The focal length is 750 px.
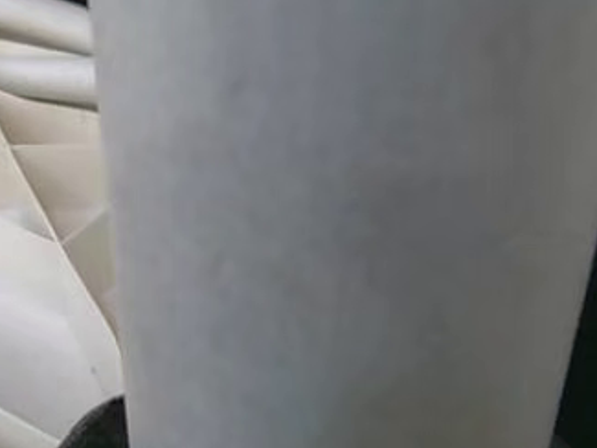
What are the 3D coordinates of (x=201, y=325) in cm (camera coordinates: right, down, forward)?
(-0.7, 0.7, 5.5)

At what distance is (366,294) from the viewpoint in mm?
53

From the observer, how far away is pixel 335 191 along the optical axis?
5.0 cm

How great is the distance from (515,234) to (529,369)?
0.012 m

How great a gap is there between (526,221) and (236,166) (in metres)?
0.020

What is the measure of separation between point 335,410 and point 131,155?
24 mm

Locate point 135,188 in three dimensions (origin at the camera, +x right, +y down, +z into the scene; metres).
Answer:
(-0.013, -0.003, 0.056)

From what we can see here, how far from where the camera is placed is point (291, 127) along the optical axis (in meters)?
0.049

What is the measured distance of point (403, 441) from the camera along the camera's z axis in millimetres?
56

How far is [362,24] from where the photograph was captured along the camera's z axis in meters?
0.045

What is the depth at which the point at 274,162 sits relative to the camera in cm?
5.0

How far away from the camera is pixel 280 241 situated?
0.170 ft

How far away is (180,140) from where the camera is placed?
2.06 inches

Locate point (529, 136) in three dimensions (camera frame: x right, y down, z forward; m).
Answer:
(0.015, -0.006, 0.050)

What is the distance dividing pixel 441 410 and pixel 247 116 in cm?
2.6

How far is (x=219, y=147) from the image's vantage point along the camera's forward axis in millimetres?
51
